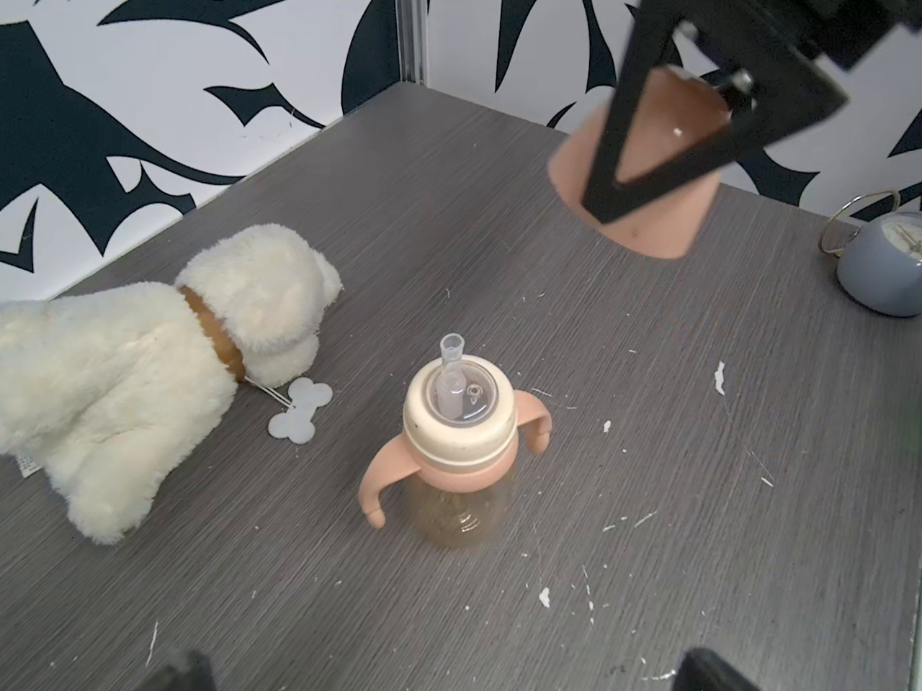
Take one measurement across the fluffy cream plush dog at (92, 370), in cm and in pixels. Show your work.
True span ≈ 19.6 cm
Edge pixels: (3, 453), (248, 228)
Span in pixels = sqrt((248 - 3)^2 + (453 - 228)^2) = 333 px
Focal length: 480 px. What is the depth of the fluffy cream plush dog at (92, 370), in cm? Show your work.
Depth = focal length * true span / span in pixels = 480 * 19.6 / 333 = 28.3 cm
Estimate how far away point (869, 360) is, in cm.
40.9
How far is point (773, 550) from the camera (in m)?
0.318
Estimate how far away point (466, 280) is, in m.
0.475
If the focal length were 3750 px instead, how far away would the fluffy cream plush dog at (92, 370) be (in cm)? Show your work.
Depth = focal length * true span / span in pixels = 3750 * 19.6 / 333 = 220.7 cm
